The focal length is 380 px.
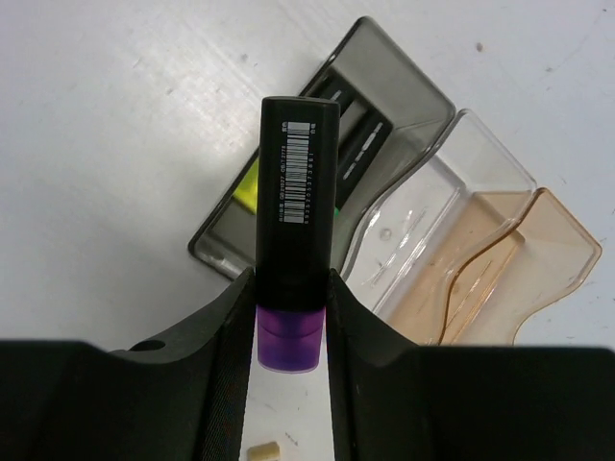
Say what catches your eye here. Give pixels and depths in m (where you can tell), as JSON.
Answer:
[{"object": "tan-orange container", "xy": [519, 279], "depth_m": 0.338}, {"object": "clear container", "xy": [452, 192]}, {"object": "purple-ended highlighter", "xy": [296, 192], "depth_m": 0.121}, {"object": "dark smoky container", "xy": [408, 91], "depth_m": 0.235}]

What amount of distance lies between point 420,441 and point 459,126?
0.31 meters

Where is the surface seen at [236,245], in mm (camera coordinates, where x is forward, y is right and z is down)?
(262, -49, 6)

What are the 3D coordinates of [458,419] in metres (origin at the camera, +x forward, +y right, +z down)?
(0.030, 0.012, 0.015)

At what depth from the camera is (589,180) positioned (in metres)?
0.35

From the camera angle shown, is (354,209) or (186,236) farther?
(354,209)

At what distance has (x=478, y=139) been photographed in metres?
0.31

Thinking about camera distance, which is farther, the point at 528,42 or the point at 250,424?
the point at 528,42

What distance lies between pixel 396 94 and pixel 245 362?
202mm

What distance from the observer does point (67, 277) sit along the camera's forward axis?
234 mm

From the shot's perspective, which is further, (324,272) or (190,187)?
(190,187)

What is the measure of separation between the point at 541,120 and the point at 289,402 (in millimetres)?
316

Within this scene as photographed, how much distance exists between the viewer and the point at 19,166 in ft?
0.72

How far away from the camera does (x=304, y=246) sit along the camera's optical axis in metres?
0.13

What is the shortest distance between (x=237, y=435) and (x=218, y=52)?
8.94 inches

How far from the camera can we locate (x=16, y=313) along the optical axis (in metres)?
0.23

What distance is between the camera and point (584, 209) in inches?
13.77

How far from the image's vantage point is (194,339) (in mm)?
80
